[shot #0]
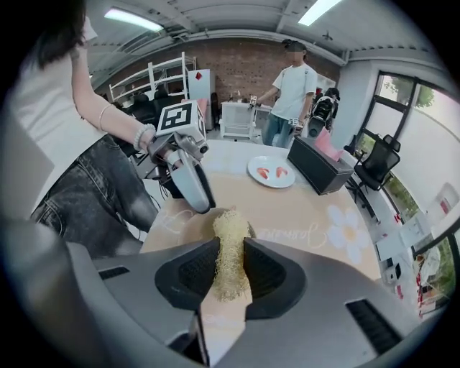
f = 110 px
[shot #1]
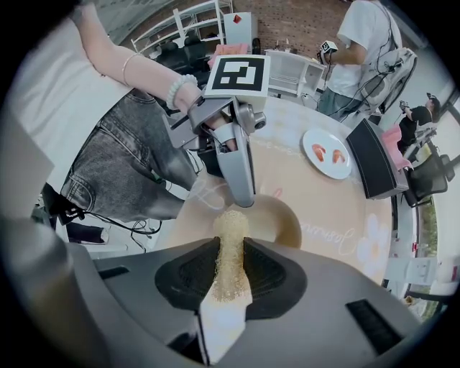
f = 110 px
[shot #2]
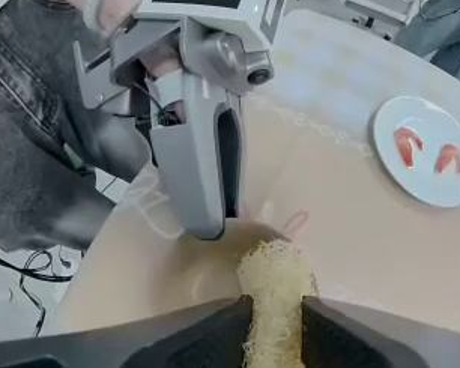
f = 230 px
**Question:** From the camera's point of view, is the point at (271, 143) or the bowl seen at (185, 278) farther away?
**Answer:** The point at (271, 143).

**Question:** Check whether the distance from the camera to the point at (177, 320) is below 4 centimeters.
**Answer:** No.

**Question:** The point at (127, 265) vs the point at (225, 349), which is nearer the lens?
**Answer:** The point at (225, 349).

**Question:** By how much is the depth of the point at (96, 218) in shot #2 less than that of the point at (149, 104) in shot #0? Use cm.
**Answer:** 146.4 centimeters.

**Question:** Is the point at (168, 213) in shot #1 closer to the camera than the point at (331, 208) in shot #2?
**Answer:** No.

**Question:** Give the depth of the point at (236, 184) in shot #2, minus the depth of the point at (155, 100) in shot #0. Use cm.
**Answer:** -176.7 centimeters.

